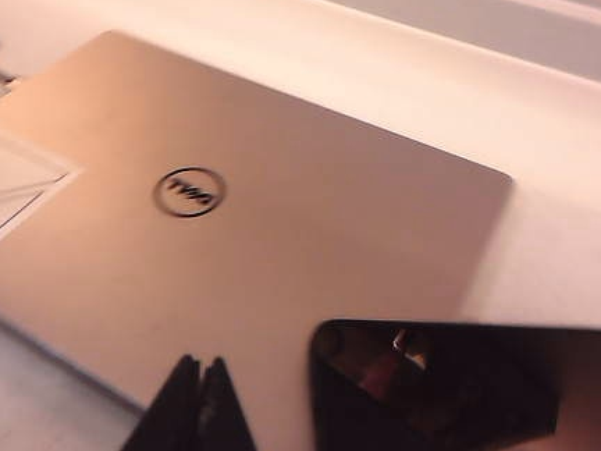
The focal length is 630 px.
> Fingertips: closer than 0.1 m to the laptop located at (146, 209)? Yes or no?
no
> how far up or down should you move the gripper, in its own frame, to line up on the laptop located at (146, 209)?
down by 0.138 m
